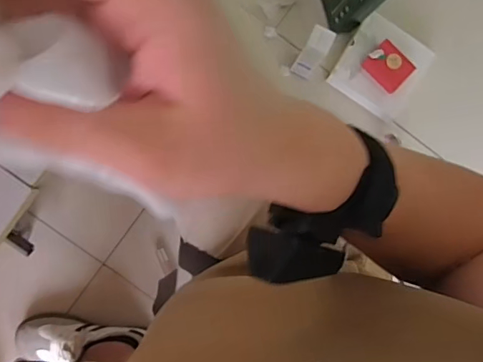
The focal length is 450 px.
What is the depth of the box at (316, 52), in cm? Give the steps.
Edges: (328, 28), (299, 78)
True size ≈ 11.1 cm
Apparent size = √((328 - 299)² + (78 - 28)²) = 58 px
Depth = focal length × true size / apparent size = 450 × 11.1 / 58 = 86.1 cm
